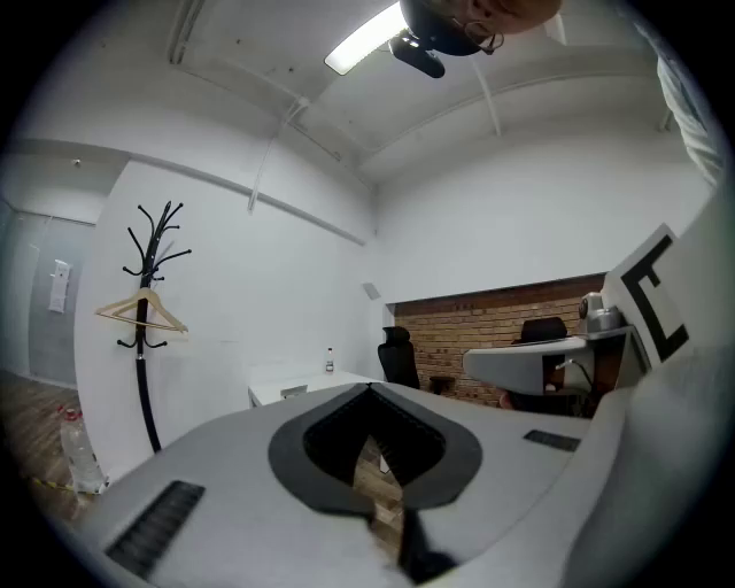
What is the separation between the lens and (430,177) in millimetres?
1861

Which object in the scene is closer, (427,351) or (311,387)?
(311,387)

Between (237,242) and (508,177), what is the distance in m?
2.474

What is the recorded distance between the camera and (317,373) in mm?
1371

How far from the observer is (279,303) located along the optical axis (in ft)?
4.083

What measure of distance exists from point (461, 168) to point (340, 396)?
2382 mm

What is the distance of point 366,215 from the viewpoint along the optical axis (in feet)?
7.215

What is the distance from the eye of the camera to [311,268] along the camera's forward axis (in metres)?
1.523

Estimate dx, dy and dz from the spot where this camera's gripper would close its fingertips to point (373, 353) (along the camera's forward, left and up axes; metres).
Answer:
(1.776, -0.062, -0.644)

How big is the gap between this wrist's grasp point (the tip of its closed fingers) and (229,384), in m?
1.293

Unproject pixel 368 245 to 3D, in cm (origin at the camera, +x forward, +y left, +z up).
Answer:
(209.6, -0.6, 57.2)

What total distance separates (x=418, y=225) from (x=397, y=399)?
2.034 metres

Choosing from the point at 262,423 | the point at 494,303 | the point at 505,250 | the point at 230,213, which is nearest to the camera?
the point at 262,423

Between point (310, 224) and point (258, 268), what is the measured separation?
2.243ft

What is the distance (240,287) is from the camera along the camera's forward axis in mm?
1041

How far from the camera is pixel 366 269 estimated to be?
2.025 metres

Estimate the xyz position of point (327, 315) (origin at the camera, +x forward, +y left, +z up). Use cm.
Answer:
(157.4, 36.8, -22.2)

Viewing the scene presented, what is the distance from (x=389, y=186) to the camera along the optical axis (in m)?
2.279

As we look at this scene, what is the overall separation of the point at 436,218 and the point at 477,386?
1.727 metres

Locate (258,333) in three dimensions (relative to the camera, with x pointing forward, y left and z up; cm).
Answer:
(108.8, 76.4, -29.8)

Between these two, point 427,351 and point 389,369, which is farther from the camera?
point 427,351

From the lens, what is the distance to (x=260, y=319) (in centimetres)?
111.3

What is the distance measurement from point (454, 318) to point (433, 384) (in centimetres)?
69.3

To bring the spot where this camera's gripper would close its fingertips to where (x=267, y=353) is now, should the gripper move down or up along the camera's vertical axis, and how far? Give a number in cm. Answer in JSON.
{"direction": "down", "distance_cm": 39.0}

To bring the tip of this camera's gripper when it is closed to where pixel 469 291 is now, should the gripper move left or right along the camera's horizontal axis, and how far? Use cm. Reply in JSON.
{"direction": "right", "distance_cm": 89.6}

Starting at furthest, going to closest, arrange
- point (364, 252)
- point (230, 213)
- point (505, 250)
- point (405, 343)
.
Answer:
point (364, 252) > point (405, 343) > point (505, 250) > point (230, 213)
